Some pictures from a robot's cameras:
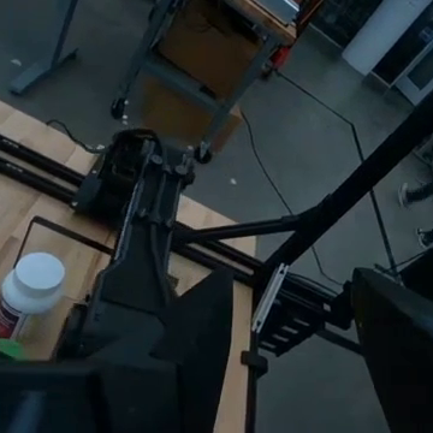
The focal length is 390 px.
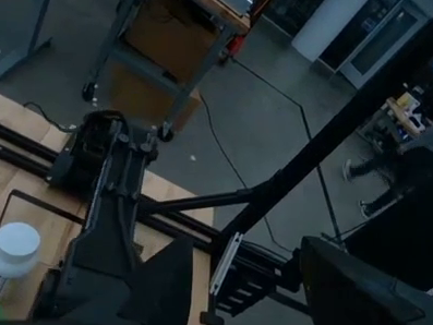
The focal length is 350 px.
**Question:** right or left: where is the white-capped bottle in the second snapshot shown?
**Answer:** left

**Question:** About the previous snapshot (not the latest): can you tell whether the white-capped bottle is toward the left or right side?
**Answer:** left

